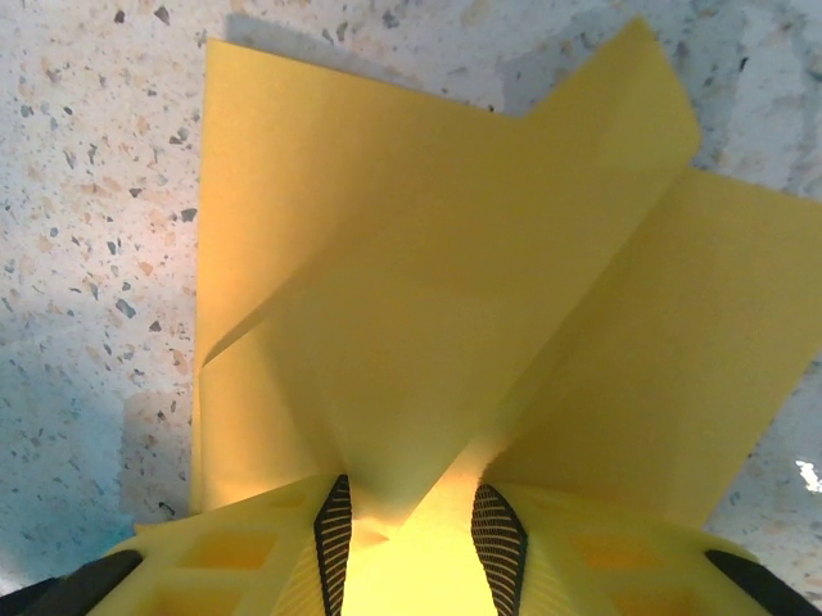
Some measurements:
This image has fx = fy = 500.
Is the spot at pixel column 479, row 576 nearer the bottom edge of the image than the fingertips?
yes
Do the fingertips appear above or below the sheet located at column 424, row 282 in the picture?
below
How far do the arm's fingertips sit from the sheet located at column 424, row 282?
around 4.2cm
